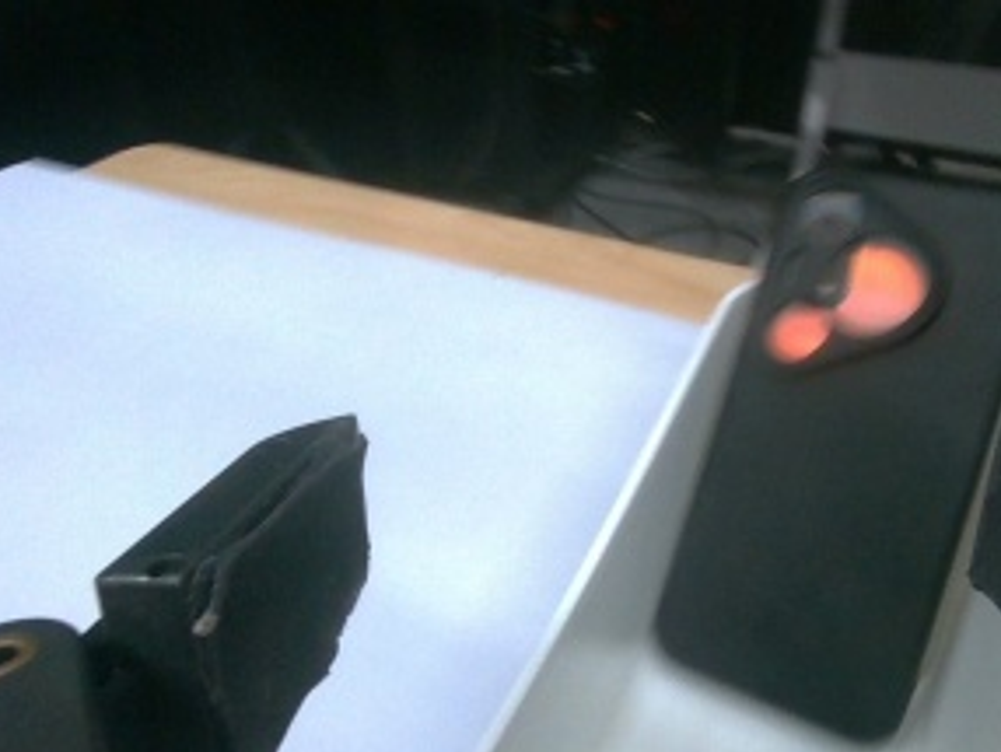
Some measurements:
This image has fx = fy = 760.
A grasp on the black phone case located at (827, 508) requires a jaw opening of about 7 centimeters.
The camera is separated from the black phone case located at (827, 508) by 21 centimeters.
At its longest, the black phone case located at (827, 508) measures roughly 15 centimeters.
